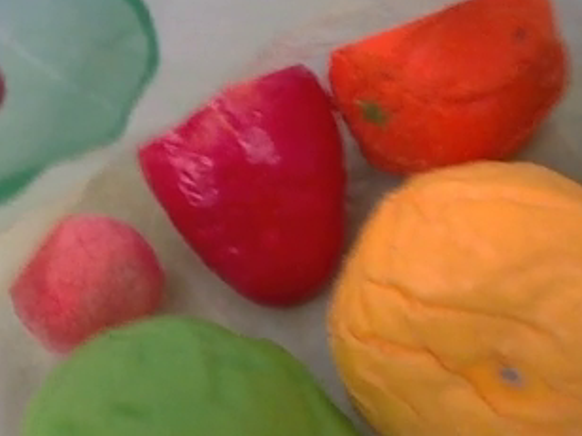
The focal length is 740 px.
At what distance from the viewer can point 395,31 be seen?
19.4 centimetres

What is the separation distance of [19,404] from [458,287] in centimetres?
14.0

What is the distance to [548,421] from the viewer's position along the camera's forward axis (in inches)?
5.57

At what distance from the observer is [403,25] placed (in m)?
0.20

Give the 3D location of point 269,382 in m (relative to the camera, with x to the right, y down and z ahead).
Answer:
(-0.004, 0.031, 0.139)

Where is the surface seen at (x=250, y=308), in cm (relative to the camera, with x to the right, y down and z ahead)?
(-1.2, 2.6, 21.7)

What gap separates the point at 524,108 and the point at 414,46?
0.03 metres

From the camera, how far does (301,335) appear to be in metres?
0.21

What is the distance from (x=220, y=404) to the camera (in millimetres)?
132

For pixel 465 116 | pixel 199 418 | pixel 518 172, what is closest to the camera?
pixel 199 418

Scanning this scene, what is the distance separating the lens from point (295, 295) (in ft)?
0.68

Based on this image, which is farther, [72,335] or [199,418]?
[72,335]

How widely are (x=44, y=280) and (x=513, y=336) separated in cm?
11.9

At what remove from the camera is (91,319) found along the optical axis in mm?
194

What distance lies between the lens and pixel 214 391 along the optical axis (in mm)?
134

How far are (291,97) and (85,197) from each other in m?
0.09

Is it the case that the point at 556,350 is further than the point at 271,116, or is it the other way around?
the point at 271,116

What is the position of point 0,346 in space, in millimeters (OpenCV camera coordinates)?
(-93, 41, 227)

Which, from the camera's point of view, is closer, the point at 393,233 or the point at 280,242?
the point at 393,233

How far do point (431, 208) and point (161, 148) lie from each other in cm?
8.8

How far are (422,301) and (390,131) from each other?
0.225ft

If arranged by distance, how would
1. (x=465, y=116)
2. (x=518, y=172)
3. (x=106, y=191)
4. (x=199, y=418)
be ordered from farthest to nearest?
(x=106, y=191)
(x=465, y=116)
(x=518, y=172)
(x=199, y=418)

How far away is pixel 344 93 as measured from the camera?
0.21 m
